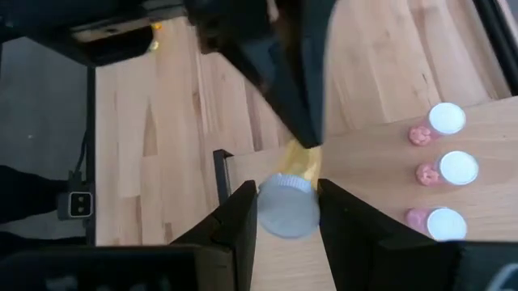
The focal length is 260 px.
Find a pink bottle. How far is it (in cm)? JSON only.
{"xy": [443, 122], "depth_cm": 21.0}
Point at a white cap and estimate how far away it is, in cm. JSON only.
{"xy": [288, 210], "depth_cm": 9.7}
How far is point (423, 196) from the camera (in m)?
0.26
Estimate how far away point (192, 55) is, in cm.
51.8
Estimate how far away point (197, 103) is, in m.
0.49
